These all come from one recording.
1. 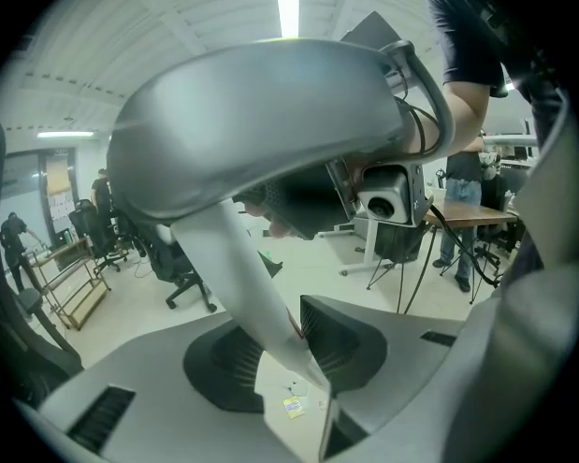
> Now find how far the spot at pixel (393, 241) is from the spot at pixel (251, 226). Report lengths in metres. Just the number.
1.51
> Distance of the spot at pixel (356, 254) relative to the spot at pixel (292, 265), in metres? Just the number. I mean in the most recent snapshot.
0.80
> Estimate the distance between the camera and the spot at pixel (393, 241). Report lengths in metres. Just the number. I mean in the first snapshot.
1.28
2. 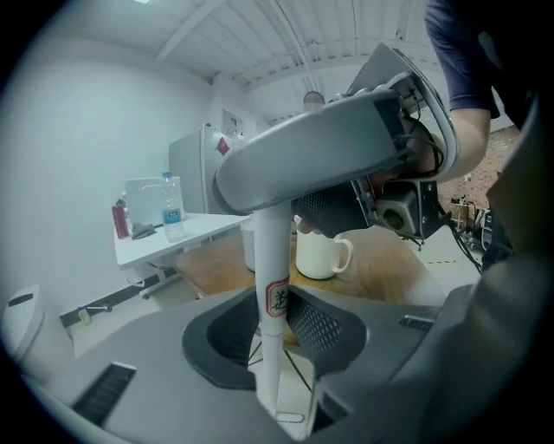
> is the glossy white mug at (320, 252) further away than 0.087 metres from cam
yes
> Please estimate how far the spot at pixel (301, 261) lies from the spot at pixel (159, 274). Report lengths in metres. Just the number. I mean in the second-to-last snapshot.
1.34
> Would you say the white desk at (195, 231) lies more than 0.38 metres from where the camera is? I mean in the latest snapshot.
yes
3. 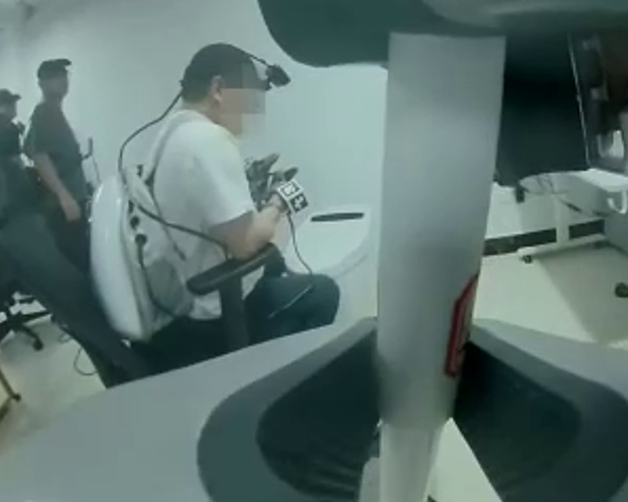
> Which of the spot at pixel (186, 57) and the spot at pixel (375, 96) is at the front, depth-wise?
spot at pixel (375, 96)
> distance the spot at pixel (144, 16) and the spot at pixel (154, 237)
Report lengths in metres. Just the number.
2.33
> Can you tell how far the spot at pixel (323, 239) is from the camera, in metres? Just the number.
1.57
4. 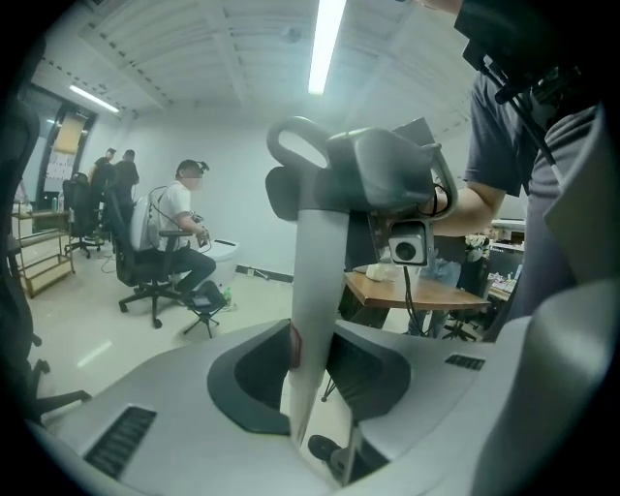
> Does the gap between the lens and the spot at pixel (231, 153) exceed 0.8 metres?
yes
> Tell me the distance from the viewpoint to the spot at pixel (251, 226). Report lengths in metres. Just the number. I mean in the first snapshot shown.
1.49
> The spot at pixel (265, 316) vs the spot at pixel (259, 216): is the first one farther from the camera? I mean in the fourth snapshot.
no
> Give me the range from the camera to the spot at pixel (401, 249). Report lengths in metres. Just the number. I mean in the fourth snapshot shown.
0.12
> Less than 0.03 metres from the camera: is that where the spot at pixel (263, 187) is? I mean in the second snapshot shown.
no
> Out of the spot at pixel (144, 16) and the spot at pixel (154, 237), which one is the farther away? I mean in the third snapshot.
spot at pixel (144, 16)
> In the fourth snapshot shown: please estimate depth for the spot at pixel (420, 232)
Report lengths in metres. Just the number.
0.10
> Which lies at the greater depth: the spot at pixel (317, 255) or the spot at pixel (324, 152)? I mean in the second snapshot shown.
spot at pixel (317, 255)
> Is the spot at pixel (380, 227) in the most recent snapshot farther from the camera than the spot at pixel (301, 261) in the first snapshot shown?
no
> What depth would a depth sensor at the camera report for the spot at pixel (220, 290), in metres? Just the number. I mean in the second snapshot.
0.21
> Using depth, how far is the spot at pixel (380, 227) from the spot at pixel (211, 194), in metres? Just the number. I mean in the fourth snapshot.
2.57
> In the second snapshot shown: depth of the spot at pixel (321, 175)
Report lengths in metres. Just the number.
0.07
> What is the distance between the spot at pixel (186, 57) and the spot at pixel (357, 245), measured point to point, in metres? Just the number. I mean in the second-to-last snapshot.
1.88
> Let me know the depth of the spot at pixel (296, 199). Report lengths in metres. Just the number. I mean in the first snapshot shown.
0.11
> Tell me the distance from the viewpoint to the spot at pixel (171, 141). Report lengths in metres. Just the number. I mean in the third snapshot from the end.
1.17
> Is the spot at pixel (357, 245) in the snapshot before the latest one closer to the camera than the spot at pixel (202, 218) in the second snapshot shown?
no
